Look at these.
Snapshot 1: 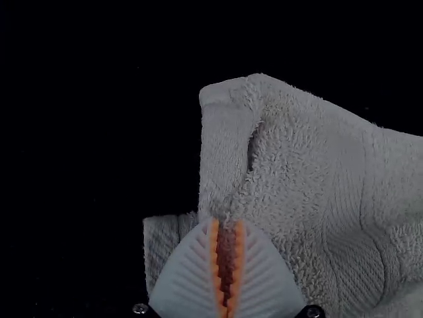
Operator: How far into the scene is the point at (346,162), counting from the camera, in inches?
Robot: 6.0
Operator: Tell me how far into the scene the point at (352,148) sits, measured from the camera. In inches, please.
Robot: 6.1
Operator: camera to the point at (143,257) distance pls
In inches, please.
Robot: 6.6
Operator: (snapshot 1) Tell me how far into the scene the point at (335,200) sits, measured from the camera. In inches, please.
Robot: 5.9
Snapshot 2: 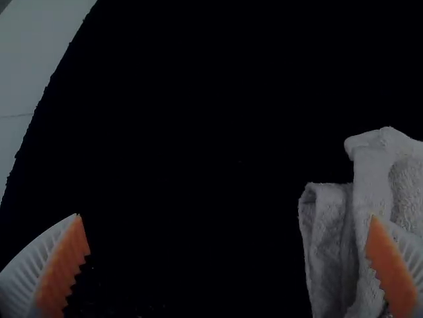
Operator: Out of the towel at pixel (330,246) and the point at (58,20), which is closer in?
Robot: towel at pixel (330,246)
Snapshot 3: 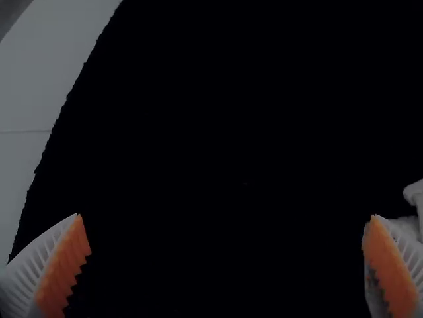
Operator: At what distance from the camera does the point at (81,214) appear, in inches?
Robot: 8.5
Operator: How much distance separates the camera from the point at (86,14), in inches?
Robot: 15.2
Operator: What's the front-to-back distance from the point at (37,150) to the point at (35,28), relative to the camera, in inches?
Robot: 4.8
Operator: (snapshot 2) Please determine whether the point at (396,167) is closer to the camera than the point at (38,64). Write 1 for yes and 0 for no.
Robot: 1
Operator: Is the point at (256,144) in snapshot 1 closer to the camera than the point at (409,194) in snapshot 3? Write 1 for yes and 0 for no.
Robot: 1
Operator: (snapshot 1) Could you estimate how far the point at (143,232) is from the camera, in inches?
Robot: 6.8
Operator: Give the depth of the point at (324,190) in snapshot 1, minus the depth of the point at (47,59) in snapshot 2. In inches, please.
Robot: -5.7
